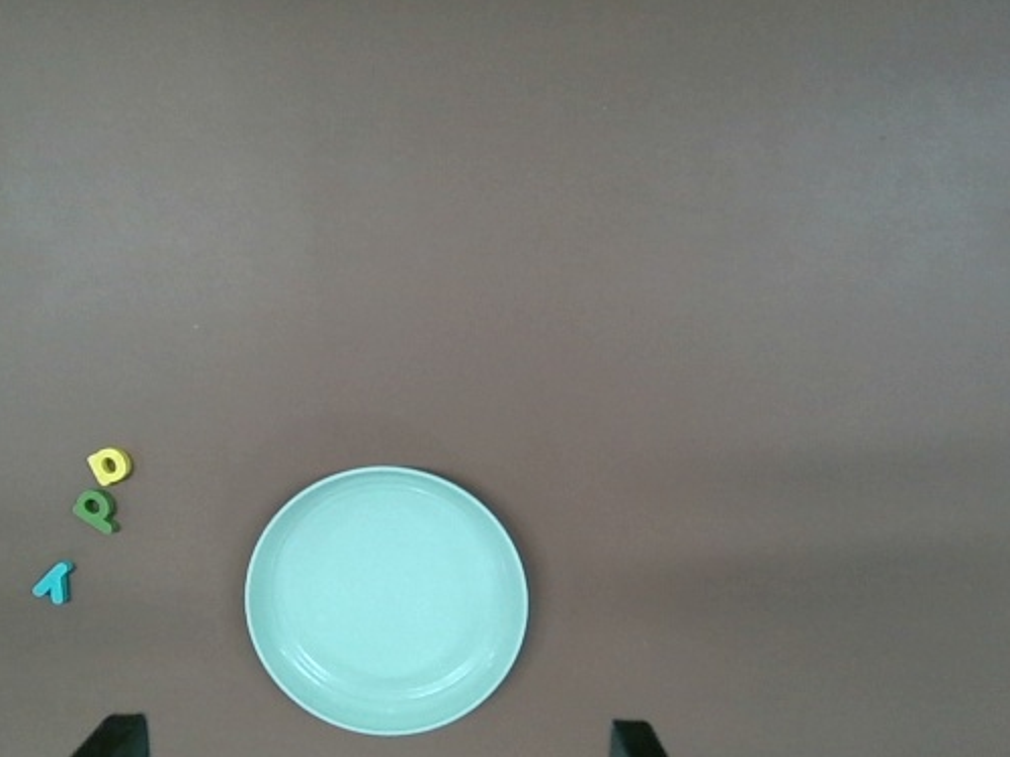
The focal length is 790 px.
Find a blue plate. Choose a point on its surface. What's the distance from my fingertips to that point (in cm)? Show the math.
Where the fingertips would meet: pixel (386, 737), depth ≈ 16.4 cm
Blue plate: pixel (385, 590), depth ≈ 56.7 cm
Forward = object depth − fingertip depth = 56.7 − 16.4 = 40.3 cm
Right of the fingertips ≈ -2.7 cm
Down from the fingertips ≈ 4.0 cm
Straight-line distance = √(forward² + right² + down²) = √(40.3² + (-2.7)² + 4.0²) = 40.6 cm
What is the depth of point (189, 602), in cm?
58.1
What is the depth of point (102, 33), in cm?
51.2
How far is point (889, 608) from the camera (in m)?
0.557
